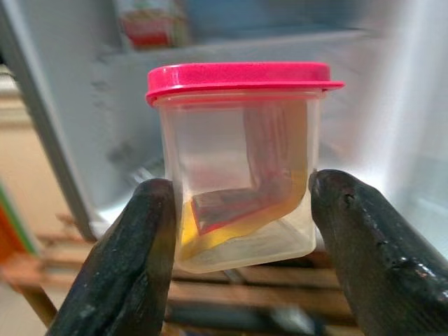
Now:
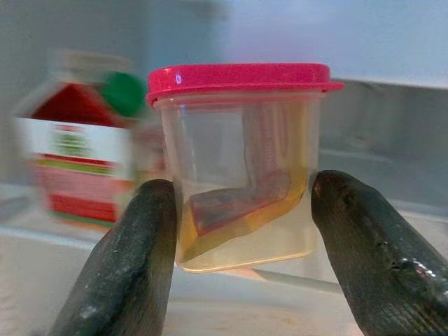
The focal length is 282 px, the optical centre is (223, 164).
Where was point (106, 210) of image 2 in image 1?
[181, 41]
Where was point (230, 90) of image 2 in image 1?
moved
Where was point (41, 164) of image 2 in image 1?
[149, 24]
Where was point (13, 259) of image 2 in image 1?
[133, 97]
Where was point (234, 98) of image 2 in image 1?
moved
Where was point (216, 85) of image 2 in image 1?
moved
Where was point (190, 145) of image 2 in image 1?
moved
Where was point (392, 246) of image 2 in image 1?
on the gripper
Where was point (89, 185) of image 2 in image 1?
[172, 28]
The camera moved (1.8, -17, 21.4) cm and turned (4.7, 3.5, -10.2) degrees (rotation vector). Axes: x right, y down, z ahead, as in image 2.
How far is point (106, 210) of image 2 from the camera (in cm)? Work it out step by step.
Same point in image 1: (181, 41)
Lens distortion: small
With the camera's turn undone = (181, 41) rotated by (-4.7, -3.5, 10.2) degrees = (185, 60)
Shift in y = 60 − 210 = -150 px
Pixels from centre = 60 − 164 = -104 px
Depth = (focal length × move down − pixels from centre × move ahead) ÷ shift = (282 × (-17) − (-104) × 21.4) ÷ (-150) = (-4794 − (-2225.6)) ÷ (-150) = -2568.4 ÷ (-150) = 17.1 cm
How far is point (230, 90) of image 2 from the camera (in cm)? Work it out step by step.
Same point in image 1: it moved, so can't triangulate
Estimated depth ≈ 8.3 cm
